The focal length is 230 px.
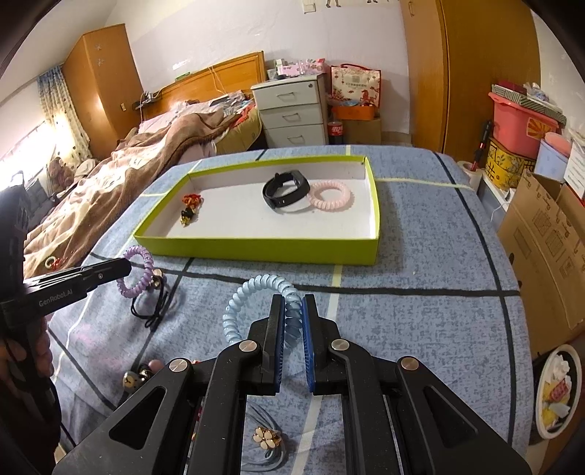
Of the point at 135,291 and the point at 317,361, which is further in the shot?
the point at 135,291

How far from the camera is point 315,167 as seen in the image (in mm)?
284

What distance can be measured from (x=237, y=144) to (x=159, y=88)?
5.078 feet

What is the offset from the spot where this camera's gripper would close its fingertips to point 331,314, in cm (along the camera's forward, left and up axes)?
(3.2, -2.9, -1.5)

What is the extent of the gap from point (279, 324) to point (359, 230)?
151 mm

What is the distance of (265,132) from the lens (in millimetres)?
1297

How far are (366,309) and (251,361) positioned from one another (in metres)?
0.113

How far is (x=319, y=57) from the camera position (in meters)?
1.195

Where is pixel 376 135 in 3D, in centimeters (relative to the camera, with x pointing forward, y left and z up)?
(135.7, -59.5, 77.3)

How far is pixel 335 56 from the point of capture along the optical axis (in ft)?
3.809

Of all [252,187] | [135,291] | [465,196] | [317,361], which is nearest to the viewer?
[317,361]

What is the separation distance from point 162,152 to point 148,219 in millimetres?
726

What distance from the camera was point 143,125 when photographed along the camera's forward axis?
1.588m

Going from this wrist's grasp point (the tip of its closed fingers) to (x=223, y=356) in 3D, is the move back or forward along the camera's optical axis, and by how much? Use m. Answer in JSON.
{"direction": "back", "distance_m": 0.062}

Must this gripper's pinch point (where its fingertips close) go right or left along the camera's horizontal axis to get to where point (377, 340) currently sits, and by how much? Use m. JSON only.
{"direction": "right", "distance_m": 0.060}

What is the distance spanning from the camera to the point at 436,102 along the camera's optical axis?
0.708 m

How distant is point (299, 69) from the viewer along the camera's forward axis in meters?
1.174

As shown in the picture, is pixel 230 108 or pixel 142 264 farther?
pixel 230 108

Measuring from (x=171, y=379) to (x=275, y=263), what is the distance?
0.157m

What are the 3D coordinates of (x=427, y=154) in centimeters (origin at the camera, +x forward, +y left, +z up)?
(30.2, -22.8, 15.3)

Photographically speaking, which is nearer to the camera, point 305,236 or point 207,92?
point 305,236

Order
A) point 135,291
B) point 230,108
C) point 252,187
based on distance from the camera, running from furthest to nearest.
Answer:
point 230,108, point 252,187, point 135,291

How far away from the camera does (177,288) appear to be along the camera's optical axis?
203 millimetres

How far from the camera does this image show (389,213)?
8.87 inches

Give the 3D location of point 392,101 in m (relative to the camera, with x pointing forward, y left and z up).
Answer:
(1.290, -0.753, 1.071)

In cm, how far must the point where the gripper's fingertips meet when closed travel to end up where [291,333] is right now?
1.8

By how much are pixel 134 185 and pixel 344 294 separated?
2.523 feet
